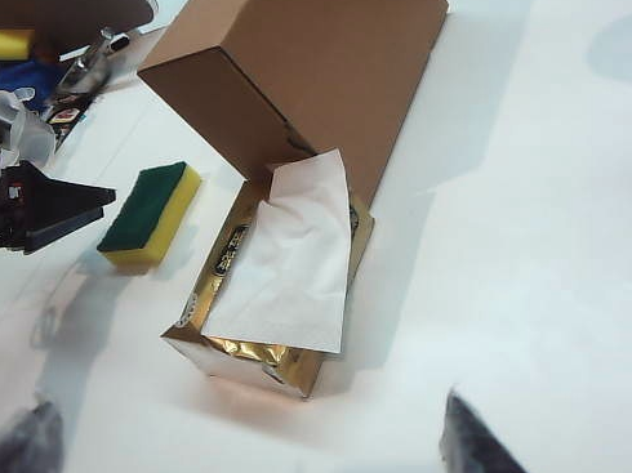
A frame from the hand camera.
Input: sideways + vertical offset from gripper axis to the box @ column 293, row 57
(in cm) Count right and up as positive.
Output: -0.8, -5.2
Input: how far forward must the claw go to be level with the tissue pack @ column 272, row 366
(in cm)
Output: 16.6
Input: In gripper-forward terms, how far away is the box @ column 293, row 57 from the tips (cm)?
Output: 30.2
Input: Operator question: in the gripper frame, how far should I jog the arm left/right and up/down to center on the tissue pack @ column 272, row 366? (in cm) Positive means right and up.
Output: -1.6, -18.7
